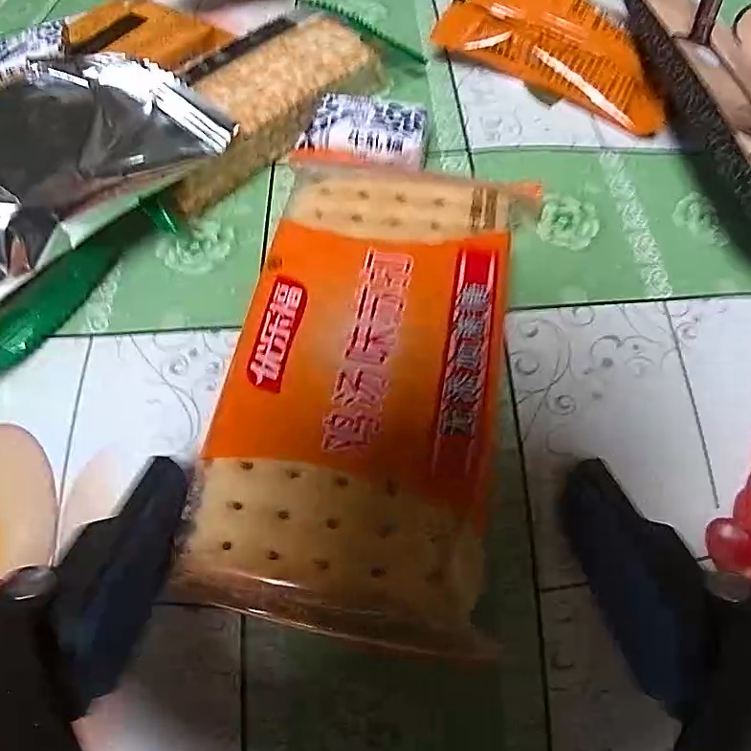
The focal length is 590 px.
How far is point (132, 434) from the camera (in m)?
0.130
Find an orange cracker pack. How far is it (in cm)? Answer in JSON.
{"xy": [347, 454], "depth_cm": 11.3}
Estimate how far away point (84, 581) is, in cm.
7.2
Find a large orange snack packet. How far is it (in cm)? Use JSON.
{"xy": [513, 22], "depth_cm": 19.3}
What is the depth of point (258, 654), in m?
0.103
